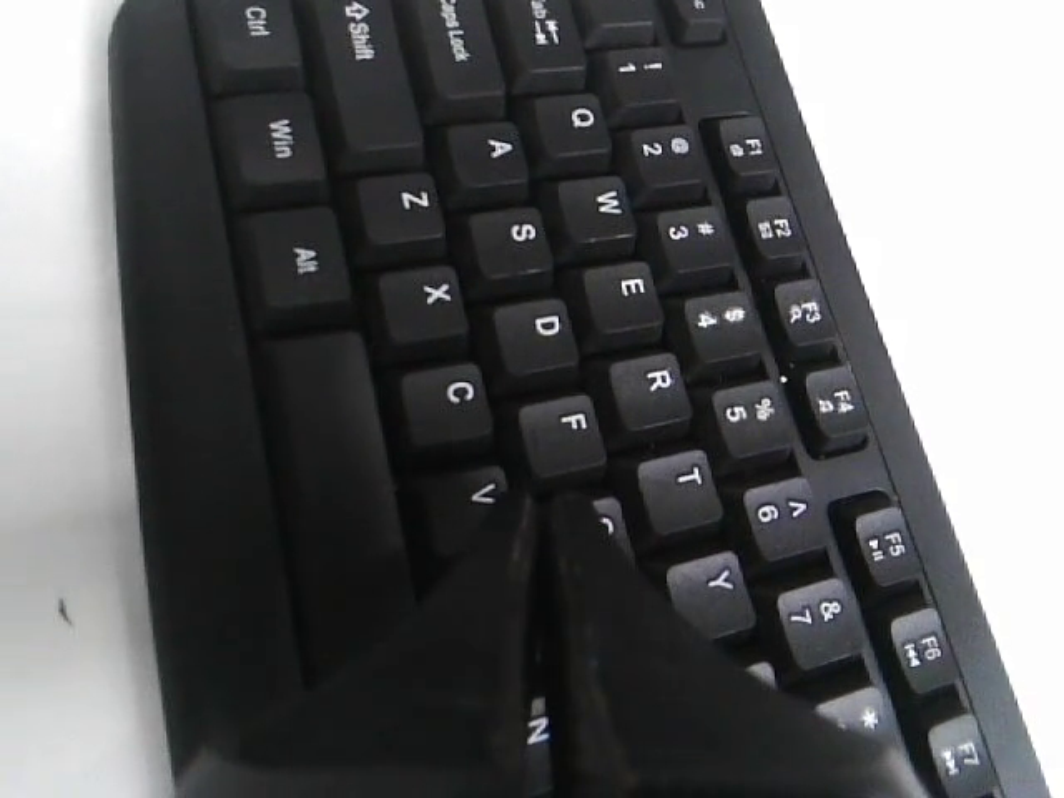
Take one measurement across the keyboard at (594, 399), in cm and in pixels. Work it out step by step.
Real size ≈ 14.9 cm
Edge pixels: (132, 399), (903, 399)
Size in the image = 903 - 132 = 771 px
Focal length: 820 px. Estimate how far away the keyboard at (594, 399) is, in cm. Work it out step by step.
Depth = focal length * real size / size in the image = 820 * 14.9 / 771 = 15.8 cm
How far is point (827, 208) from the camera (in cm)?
18.1
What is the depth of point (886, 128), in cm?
22.2
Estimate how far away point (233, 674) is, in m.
0.128
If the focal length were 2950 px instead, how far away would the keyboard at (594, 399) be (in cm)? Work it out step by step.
Depth = focal length * real size / size in the image = 2950 * 14.9 / 771 = 57.0 cm
